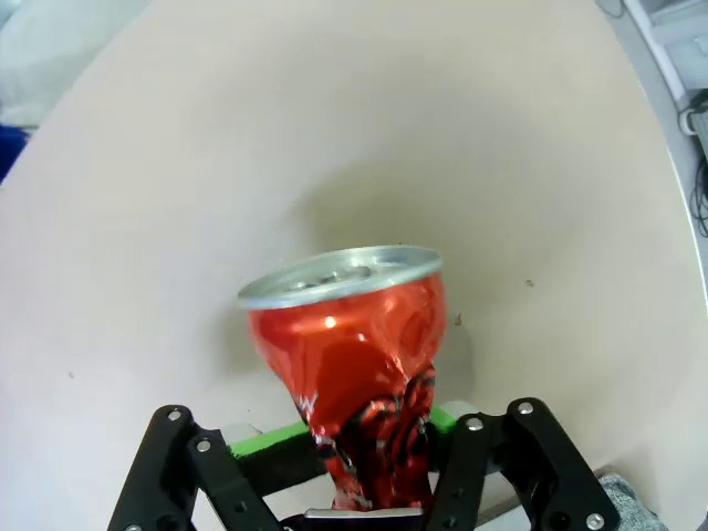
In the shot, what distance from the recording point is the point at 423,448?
10.3 centimetres

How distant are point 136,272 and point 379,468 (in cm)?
12.5

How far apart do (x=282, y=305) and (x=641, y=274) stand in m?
0.16

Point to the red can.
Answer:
(349, 365)

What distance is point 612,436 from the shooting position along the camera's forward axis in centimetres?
18.1

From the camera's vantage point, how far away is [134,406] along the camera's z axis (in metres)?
0.17

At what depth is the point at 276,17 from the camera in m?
0.12

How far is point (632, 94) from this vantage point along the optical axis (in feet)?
0.42

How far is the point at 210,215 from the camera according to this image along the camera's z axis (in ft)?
0.48

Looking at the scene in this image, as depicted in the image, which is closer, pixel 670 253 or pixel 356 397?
pixel 356 397

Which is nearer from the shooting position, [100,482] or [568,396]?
[568,396]

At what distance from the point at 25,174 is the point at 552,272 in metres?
0.24

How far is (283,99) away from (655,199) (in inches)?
6.49

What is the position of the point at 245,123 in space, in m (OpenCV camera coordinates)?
(-0.040, -0.055, 0.136)

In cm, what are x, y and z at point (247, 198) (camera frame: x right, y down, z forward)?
(-4.0, -2.8, 14.4)

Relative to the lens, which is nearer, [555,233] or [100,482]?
[555,233]

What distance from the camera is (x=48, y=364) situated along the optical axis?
0.17 m

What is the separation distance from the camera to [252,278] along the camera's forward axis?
153 mm
